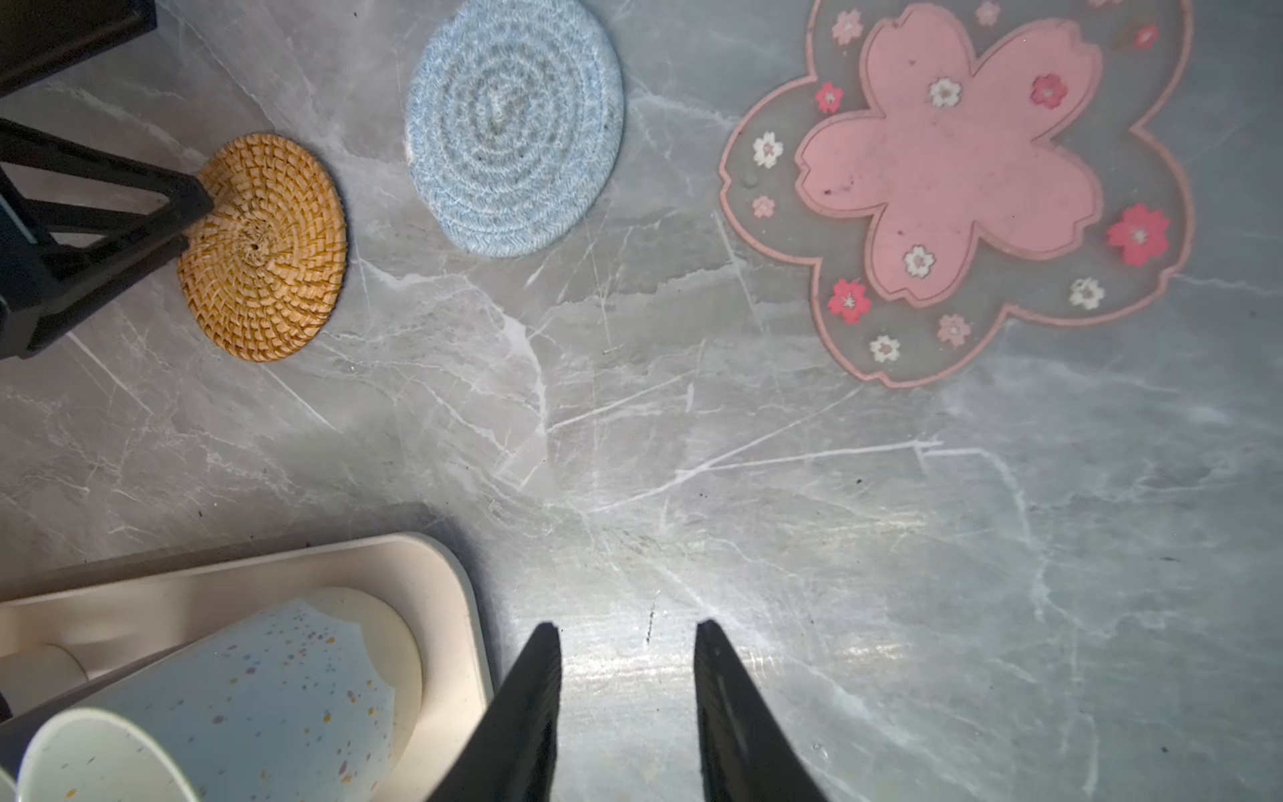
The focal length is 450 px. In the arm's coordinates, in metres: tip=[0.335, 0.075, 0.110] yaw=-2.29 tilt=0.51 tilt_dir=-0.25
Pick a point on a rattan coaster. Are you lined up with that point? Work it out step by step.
Rattan coaster: at (264, 260)
Going straight down, the gripper lands at: (679, 512)
Error right in the image: about -0.209 m
Error up in the image: about 0.110 m
Image right, in the arm's axes = (cos(yaw), sin(yaw)) = (cos(-2.29), sin(-2.29)) = (-0.659, -0.752)
Image up, in the arm's axes = (-sin(yaw), cos(yaw)) = (0.752, -0.659)
Move = error right * image right + error up * image up = -0.209 * (-0.659, -0.752) + 0.110 * (0.752, -0.659) = (0.220, 0.085) m
Target = tip + move = (0.335, 0.075) + (0.220, 0.085) = (0.555, 0.160) m
Distance to move = sqrt(0.220^2 + 0.085^2) = 0.236 m
Lined up (within 0.02 m)? 0.236 >= 0.02, so no
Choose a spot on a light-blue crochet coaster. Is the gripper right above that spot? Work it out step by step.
Light-blue crochet coaster: at (514, 109)
Going straight down, the gripper lands at: (679, 512)
Error right in the image: about -0.071 m
Error up in the image: about 0.163 m
Image right, in the arm's axes = (cos(yaw), sin(yaw)) = (cos(-2.29), sin(-2.29)) = (-0.659, -0.752)
Image up, in the arm's axes = (-sin(yaw), cos(yaw)) = (0.752, -0.659)
Move = error right * image right + error up * image up = -0.071 * (-0.659, -0.752) + 0.163 * (0.752, -0.659) = (0.169, -0.054) m
Target = tip + move = (0.335, 0.075) + (0.169, -0.054) = (0.504, 0.021) m
Distance to move = sqrt(0.169^2 + (-0.054)^2) = 0.177 m
Lined up (within 0.02 m)? 0.177 >= 0.02, so no
